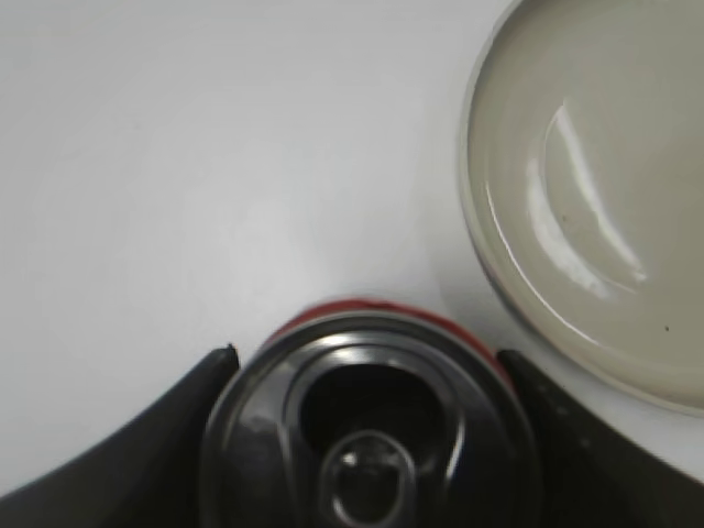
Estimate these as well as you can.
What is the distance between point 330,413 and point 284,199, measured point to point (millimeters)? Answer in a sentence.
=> The straight-line distance between point 330,413 and point 284,199 is 131 millimeters.
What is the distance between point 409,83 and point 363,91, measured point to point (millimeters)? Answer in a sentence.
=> The straight-line distance between point 409,83 and point 363,91 is 18 millimeters.
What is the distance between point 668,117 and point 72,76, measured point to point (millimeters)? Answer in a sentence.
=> The straight-line distance between point 668,117 and point 72,76 is 220 millimeters.
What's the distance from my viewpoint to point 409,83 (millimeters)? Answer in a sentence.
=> The camera is separated from point 409,83 by 209 millimeters.
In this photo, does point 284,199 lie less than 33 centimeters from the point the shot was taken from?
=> yes
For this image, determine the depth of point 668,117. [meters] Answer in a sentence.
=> Seen from the camera, point 668,117 lies at a depth of 0.189 meters.
